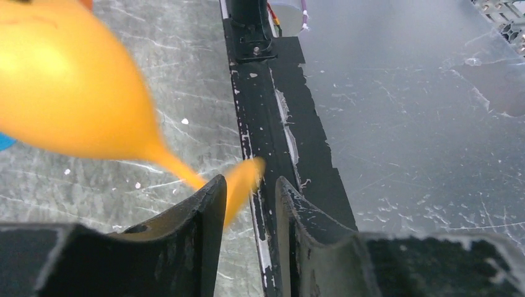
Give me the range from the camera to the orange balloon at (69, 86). The orange balloon at (69, 86) lies at roughly 12 centimeters from the camera.
